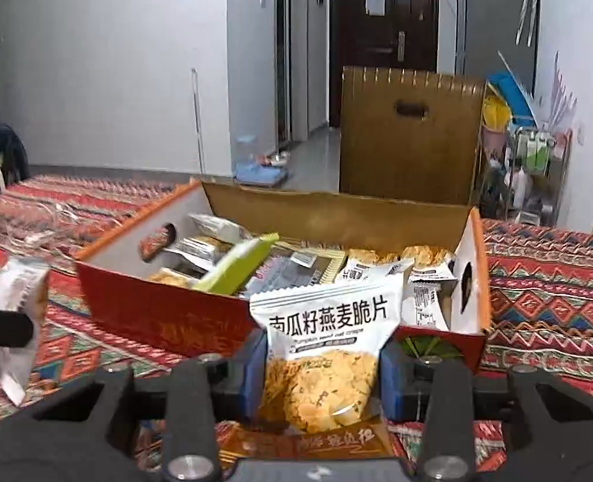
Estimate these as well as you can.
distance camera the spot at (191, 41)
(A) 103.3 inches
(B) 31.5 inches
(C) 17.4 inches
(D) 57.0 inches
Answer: (A)
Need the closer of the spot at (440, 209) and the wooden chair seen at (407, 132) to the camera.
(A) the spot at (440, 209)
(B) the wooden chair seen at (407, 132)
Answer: (A)
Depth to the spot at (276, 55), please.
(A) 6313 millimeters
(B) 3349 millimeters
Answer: (B)
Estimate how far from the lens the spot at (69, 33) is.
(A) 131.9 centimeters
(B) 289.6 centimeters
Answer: (B)
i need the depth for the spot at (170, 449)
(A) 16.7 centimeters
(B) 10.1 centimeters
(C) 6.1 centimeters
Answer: (C)
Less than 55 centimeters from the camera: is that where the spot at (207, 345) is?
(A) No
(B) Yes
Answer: (B)
